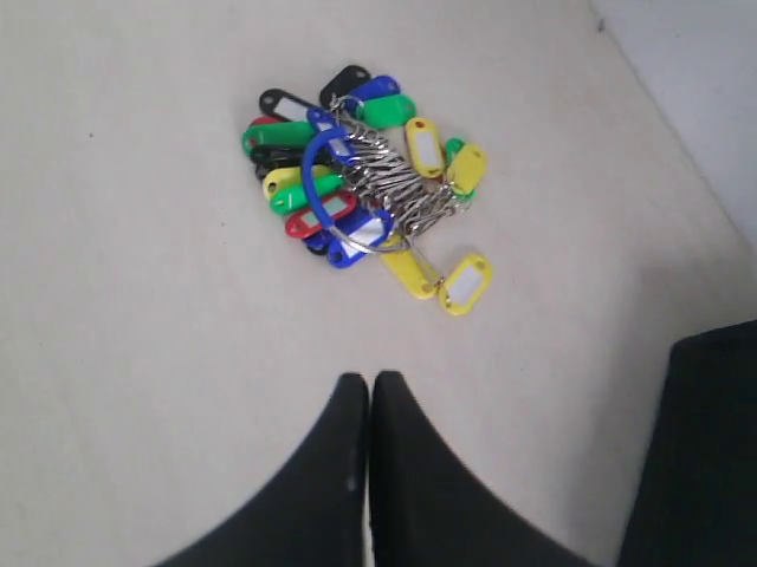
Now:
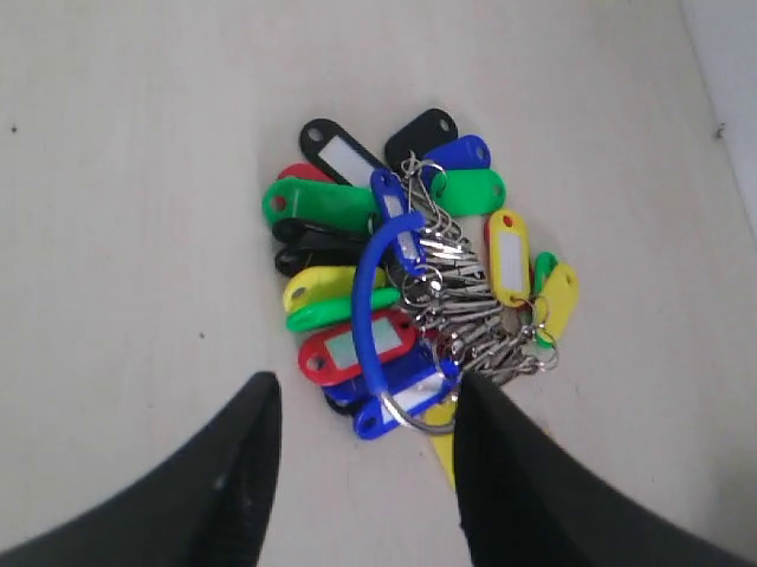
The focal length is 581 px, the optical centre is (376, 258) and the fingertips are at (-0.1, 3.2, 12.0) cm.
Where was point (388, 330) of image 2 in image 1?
[338, 202]
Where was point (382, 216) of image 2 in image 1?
[318, 134]
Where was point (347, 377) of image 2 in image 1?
[315, 230]
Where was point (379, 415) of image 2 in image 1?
[341, 249]
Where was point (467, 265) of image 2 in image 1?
[389, 154]
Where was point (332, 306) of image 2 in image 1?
[296, 191]
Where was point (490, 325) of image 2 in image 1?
[413, 189]
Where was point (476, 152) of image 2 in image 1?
[387, 86]
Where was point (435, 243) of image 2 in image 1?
[363, 145]
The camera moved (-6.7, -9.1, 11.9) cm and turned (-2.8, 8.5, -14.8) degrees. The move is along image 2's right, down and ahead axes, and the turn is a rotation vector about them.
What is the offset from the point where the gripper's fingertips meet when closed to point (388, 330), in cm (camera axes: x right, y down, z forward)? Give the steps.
Match in image 1: (338, 202)
Lens distortion: small
With the camera's turn undone = (338, 202) rotated by (2.8, -8.5, 14.8) degrees = (270, 153)
Parallax in y = 153 - 330 = -177 px
Pixels from centre = 153 - 258 = -105 px
Depth = (focal length * move down - pixels from centre * move ahead) / parallax = (581 * (-9.1) - (-105) * 11.9) / (-177) = (-5287.1 - (-1249.5)) / (-177) = -4037.6 / (-177) = 22.8 cm
Right of the camera = (x - centre x) * depth / focal length = (388 - 376) * 22.8 / 581 = 0.5 cm
Down from the camera = (y - centre y) * depth / focal length = (330 - 258) * 22.8 / 581 = 2.8 cm
Offset = (right, down, depth) - fingertips = (0.5, 2.8, 22.8) - (-0.1, 3.2, 12.0) = (0.6, -0.4, 10.8) cm
Is that point where the fingertips would close? no
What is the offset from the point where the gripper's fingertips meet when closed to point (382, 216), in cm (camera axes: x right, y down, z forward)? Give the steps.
Match in image 1: (318, 134)
Lens distortion: small
With the camera's turn undone = (318, 134) rotated by (2.8, -8.5, 14.8) degrees = (268, 79)
Parallax in y = 79 - 216 = -137 px
Pixels from centre = 79 - 258 = -179 px
Depth = (focal length * move down - pixels from centre * move ahead) / parallax = (581 * (-9.1) - (-179) * 11.9) / (-137) = (-5287.1 - (-2130.1)) / (-137) = -3157 / (-137) = 23.0 cm
Right of the camera = (x - centre x) * depth / focal length = (382 - 376) * 23.0 / 581 = 0.2 cm
Down from the camera = (y - centre y) * depth / focal length = (216 - 258) * 23.0 / 581 = -1.7 cm
Offset = (right, down, depth) - fingertips = (0.2, -1.7, 23.0) - (-0.1, 3.2, 12.0) = (0.3, -4.9, 11.0) cm
Is that point where the fingertips would close? no
